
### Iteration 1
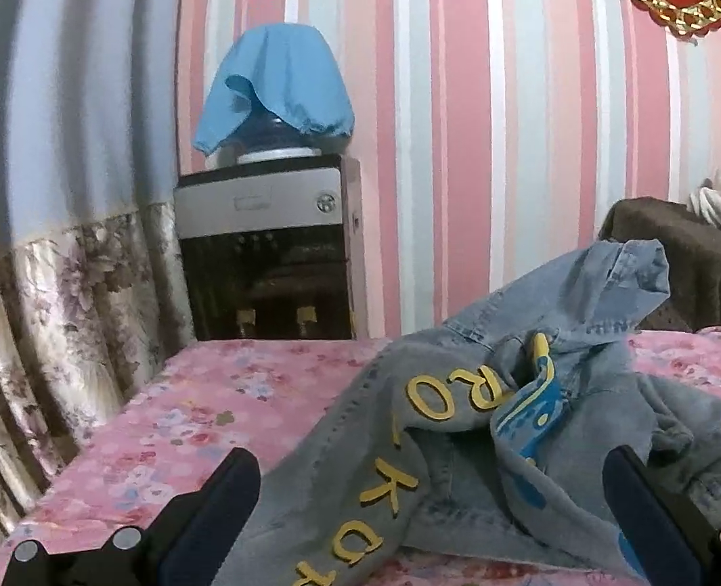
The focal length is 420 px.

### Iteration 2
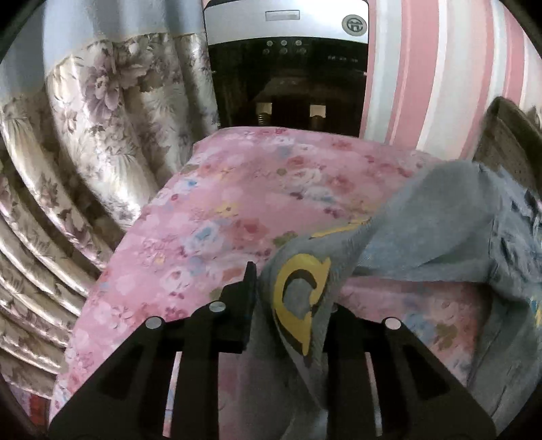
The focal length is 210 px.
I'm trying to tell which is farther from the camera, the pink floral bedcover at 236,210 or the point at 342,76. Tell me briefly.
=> The point at 342,76.
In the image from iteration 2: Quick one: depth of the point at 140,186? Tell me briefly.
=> About 347 millimeters.
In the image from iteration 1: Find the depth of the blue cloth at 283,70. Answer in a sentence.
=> It's roughly 766 millimeters from the lens.
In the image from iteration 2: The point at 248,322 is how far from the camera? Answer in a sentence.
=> The camera is 72 millimeters from the point at 248,322.
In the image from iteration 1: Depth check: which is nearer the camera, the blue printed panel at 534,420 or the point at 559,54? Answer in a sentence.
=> The blue printed panel at 534,420 is closest.
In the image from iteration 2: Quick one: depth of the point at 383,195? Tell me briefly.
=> About 217 millimeters from the camera.
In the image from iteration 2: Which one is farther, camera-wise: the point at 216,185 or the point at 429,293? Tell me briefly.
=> Looks like the point at 216,185.
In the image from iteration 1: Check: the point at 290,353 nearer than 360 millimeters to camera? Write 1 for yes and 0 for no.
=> 0
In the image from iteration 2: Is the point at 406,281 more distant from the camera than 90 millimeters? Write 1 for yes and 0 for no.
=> 1
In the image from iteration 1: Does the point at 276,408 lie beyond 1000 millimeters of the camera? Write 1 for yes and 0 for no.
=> 0
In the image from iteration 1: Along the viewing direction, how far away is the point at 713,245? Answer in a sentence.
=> I'd say 591 millimeters.
